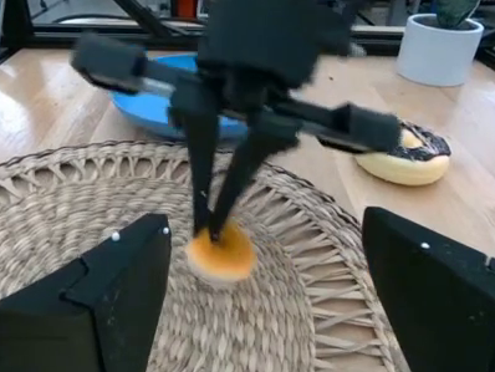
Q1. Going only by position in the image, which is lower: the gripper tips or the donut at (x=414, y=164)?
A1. the gripper tips

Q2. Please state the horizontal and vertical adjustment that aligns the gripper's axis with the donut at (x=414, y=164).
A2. right 14 cm / down 6 cm

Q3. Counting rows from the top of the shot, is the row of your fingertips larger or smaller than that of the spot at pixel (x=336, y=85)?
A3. larger

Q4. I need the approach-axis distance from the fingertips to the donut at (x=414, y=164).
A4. approximately 21 cm

